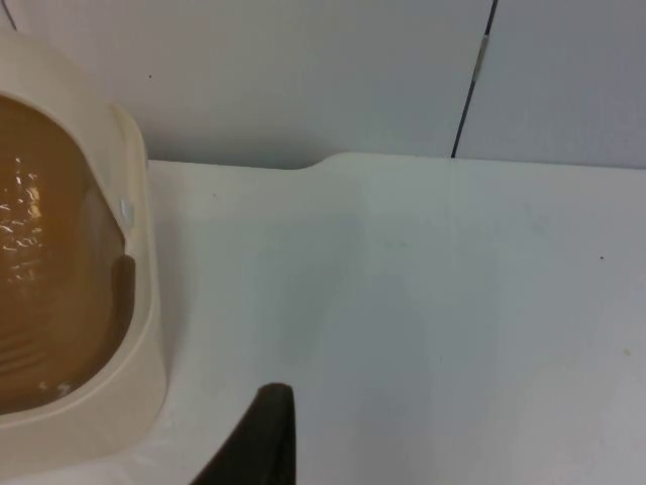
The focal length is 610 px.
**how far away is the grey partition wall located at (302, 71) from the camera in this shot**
538 millimetres

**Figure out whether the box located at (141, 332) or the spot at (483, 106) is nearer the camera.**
The box located at (141, 332)

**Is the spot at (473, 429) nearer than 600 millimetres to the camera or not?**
Yes

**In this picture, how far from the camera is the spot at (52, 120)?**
334 millimetres

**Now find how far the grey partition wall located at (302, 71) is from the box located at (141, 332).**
285 millimetres

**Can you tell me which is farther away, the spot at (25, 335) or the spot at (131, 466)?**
The spot at (131, 466)

